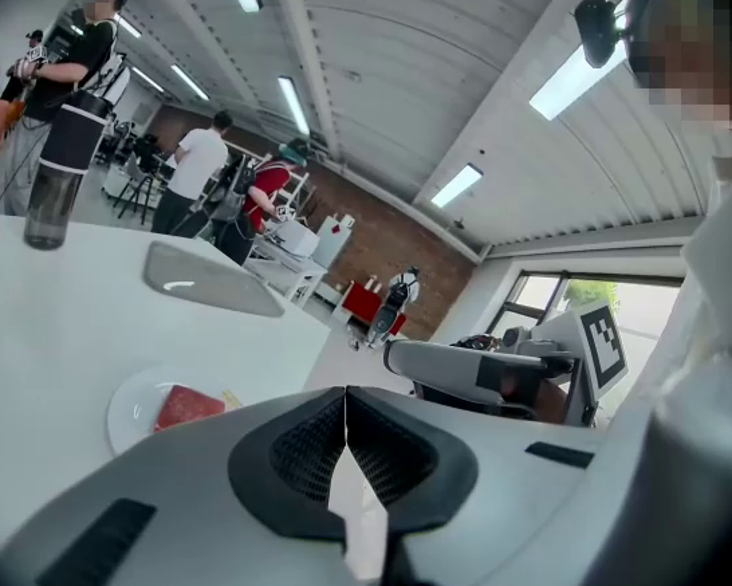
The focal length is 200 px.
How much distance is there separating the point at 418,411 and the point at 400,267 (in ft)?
13.499

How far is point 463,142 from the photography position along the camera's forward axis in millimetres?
1732

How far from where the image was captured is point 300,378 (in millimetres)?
355

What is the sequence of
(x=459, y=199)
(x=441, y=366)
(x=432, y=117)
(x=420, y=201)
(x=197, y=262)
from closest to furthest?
(x=441, y=366) < (x=197, y=262) < (x=432, y=117) < (x=459, y=199) < (x=420, y=201)

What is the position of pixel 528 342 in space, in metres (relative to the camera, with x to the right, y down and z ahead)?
(0.136, 0.042, 0.145)

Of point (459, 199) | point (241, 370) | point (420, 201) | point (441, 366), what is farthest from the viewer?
point (420, 201)

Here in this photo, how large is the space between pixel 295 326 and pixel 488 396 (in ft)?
1.675

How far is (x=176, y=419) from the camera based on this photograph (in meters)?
0.123

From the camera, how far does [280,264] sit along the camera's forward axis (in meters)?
1.980

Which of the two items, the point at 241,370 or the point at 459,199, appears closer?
the point at 241,370

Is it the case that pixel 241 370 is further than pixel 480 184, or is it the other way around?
pixel 480 184

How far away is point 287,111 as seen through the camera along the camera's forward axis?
2821 millimetres

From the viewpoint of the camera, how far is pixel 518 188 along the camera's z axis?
2.025m

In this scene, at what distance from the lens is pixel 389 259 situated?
407.0 cm

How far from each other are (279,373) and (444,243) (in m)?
4.305

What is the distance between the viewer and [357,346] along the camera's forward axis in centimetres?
302.7

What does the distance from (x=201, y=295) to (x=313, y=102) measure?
3586mm

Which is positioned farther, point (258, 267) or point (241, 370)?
point (258, 267)

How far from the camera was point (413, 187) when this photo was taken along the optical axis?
11.436ft

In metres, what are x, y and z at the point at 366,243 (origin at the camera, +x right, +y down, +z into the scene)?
(0.021, -0.999, 4.009)

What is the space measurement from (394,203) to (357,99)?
1.987 metres

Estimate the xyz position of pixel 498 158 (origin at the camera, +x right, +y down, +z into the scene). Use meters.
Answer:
(1.510, -1.468, 1.824)

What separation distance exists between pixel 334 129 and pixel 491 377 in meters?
3.953
